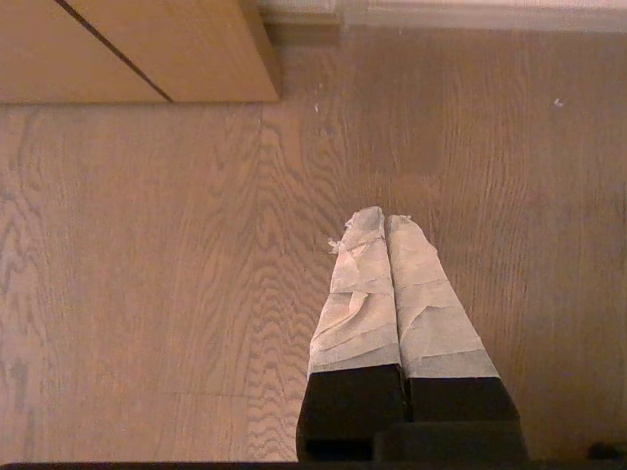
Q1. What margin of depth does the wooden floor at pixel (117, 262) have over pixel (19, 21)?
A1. About 21.5 cm.

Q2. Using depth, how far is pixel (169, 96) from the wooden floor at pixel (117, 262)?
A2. About 24.8 cm.

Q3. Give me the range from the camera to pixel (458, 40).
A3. About 61.8 cm.

